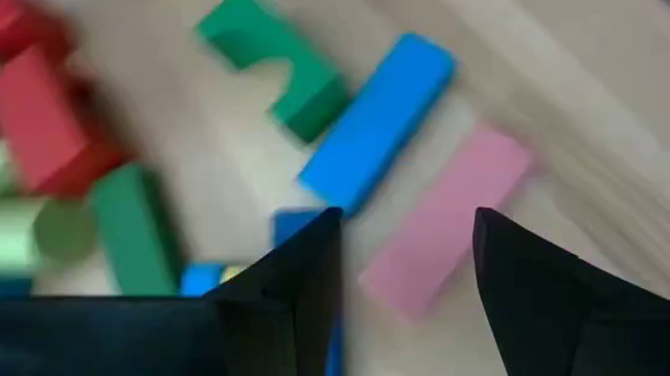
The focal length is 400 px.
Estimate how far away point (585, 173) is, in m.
0.15
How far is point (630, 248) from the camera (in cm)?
14.2
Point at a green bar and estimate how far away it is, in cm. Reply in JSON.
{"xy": [125, 198], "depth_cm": 16.2}
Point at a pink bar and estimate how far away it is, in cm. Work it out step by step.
Location: (404, 276)
Endpoints: (385, 303), (509, 138)
Size in the image = √((509 - 385)² + (303 - 138)²) = 206 px
Actual size ≈ 8.0 cm
Distance = focal length × actual size / size in the image = 400 × 8.0 / 206 = 15.5 cm
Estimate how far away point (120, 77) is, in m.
0.20
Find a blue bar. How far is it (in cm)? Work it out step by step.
Location: (377, 125)
Endpoints: (324, 199), (435, 44)
Size in the image = √((435 - 324)² + (199 - 44)²) = 191 px
Actual size ≈ 7.5 cm
Distance = focal length × actual size / size in the image = 400 × 7.5 / 191 = 15.7 cm
